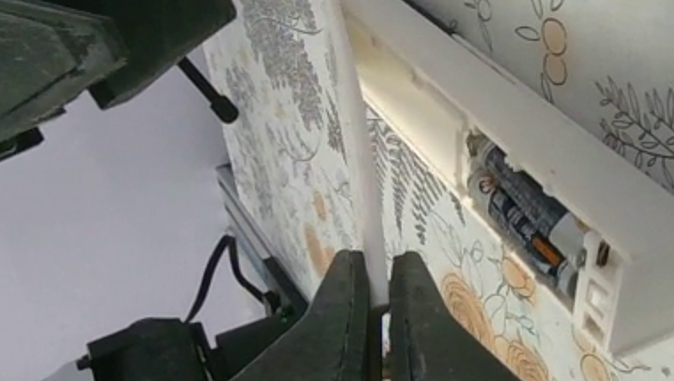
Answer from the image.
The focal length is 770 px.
I want to know how far the spot at pixel [271, 259] is from the camera. -> approx. 63.8 centimetres
Going by depth from the camera, is the spot at pixel [193, 250] the nearer one relative to the spot at pixel [294, 38]? Write 1 for yes and 0 for no. -> 0
Could you check if the spot at pixel [71, 39] is closer to the camera than 47 centimetres? Write 1 for yes and 0 for no. -> 1
